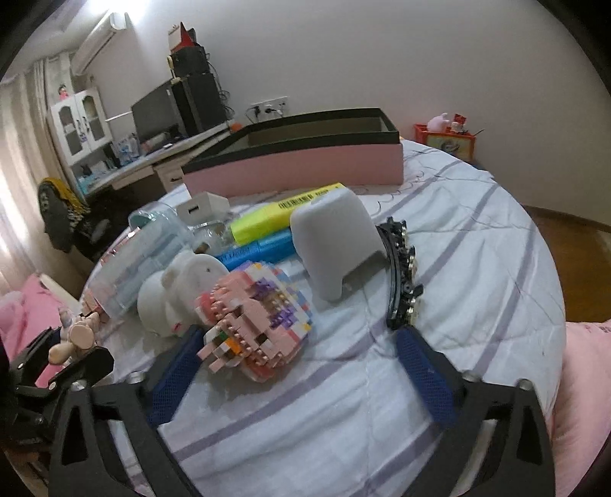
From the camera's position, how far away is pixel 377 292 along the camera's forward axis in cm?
13.2

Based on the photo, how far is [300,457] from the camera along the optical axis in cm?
7.1

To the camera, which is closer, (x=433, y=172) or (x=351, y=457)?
(x=351, y=457)

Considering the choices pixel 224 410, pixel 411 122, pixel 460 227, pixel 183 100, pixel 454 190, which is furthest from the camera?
pixel 411 122

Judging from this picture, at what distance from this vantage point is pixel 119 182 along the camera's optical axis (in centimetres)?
117.6

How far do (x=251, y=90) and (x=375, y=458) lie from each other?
1.599 m

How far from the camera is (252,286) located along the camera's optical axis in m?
0.106

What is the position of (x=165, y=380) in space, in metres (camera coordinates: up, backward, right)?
(-0.042, -0.067, -0.049)

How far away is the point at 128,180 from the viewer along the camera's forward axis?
1147 mm

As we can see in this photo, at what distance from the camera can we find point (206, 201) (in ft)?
0.655

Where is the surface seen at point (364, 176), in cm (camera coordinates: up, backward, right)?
(9.0, -23.2, 6.8)

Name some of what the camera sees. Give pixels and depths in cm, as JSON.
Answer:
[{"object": "pink brick model", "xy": [256, 325], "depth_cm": 9.8}]

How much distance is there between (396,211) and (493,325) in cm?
12.6

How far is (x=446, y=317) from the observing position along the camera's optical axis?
0.106 metres

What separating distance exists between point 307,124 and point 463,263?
15.37 inches

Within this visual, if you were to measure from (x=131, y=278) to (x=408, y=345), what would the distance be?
16.7 centimetres

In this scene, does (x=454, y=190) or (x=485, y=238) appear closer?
(x=485, y=238)

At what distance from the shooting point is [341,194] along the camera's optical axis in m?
0.131
